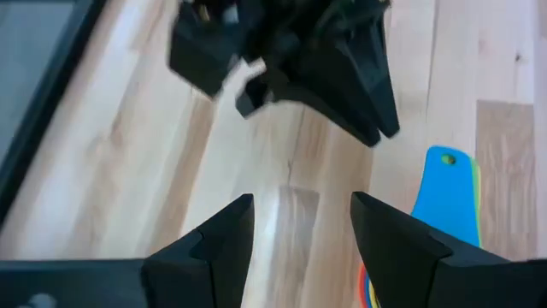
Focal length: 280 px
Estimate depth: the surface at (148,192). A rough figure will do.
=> roughly 12 in
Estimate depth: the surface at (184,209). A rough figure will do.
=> roughly 11 in
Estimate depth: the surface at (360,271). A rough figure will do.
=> roughly 10 in
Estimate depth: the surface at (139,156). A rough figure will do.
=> roughly 13 in
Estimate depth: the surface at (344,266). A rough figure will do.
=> roughly 10 in
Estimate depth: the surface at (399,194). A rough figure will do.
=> roughly 10 in
